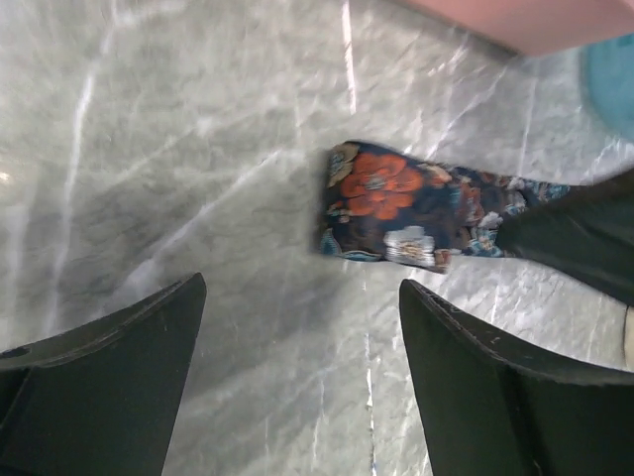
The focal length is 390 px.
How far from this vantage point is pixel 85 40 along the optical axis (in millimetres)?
131

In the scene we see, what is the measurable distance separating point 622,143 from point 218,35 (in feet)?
1.65

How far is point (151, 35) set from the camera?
5.62 inches

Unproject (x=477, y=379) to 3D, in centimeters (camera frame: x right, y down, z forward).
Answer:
(3.3, 2.8, 7.8)

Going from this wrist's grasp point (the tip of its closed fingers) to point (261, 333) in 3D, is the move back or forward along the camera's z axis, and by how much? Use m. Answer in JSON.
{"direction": "forward", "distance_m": 0.028}

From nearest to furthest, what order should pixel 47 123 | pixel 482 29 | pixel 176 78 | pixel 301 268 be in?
pixel 47 123 < pixel 176 78 < pixel 301 268 < pixel 482 29

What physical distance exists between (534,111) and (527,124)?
1.8cm

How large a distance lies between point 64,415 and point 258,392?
117 mm

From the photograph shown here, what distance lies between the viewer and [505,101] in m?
0.29

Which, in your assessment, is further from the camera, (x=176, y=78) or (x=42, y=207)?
(x=176, y=78)

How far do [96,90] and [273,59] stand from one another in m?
0.08

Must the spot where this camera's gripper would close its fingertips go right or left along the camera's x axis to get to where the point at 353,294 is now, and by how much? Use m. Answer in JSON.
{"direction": "right", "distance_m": 0.026}

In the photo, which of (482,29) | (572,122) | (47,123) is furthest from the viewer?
(572,122)

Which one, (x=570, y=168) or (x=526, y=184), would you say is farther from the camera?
(x=570, y=168)

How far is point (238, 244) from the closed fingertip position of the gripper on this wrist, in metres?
0.04

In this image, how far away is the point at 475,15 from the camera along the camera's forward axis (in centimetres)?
23.1

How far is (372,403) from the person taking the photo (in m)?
0.22

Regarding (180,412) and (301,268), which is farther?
(301,268)

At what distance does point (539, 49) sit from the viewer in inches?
11.12

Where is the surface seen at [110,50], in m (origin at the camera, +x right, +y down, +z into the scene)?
(-0.072, -0.067, 0.135)

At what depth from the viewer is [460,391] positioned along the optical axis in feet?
0.29

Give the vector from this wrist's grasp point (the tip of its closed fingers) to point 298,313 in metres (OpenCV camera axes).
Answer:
(-0.002, 0.018, 0.040)

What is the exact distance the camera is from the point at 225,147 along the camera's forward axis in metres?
0.16

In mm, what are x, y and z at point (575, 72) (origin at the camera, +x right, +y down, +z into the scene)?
(248, -160, 366)

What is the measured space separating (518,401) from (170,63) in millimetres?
154

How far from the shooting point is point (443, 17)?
0.775 ft

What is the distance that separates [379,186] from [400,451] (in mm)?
174
